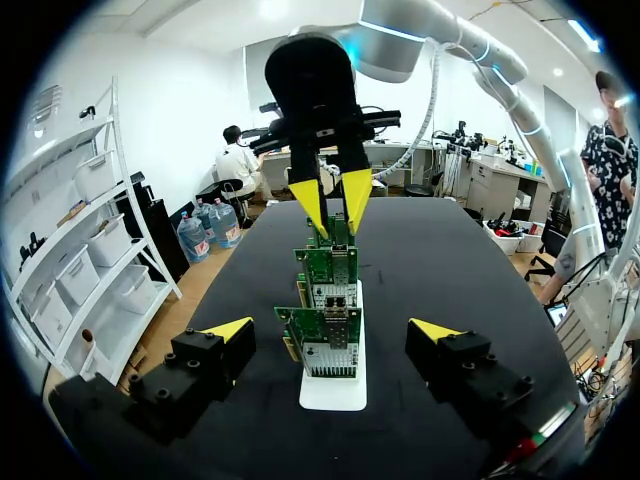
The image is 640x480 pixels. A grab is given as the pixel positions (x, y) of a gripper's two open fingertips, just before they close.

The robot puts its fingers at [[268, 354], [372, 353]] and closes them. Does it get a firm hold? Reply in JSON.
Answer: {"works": false, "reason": "misses"}

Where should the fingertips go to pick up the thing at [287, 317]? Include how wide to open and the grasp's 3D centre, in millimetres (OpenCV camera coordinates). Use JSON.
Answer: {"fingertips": [[271, 334], [370, 318]], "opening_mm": 83, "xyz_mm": [-7, 68, 160]}

